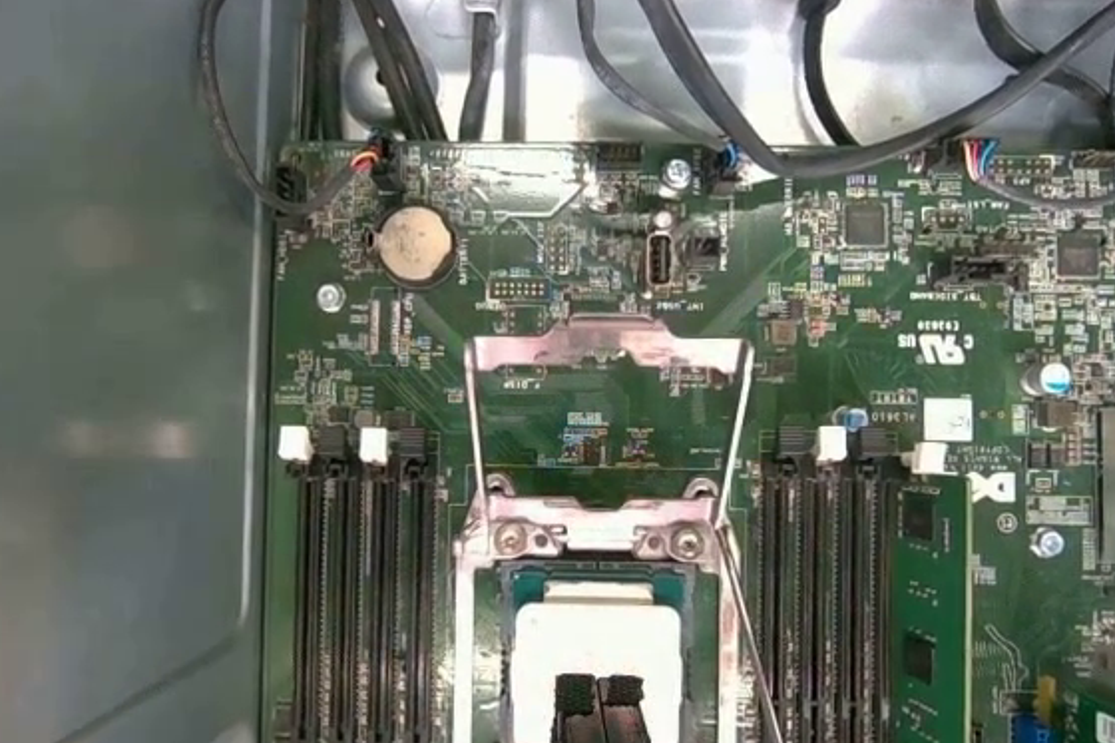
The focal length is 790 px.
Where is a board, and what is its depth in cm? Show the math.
Location: (902, 295)
Endpoints: (269, 481), (1098, 492)
Size in the image = √((1098 − 269)² + (492 − 481)²) = 829 px
Real size ≈ 22.4 cm
Distance from the camera = focal length × real size ÷ size in the image = 790 × 22.4 ÷ 829 = 21.3 cm
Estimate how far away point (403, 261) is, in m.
0.21
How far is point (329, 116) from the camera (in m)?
0.23
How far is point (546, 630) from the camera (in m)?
0.20
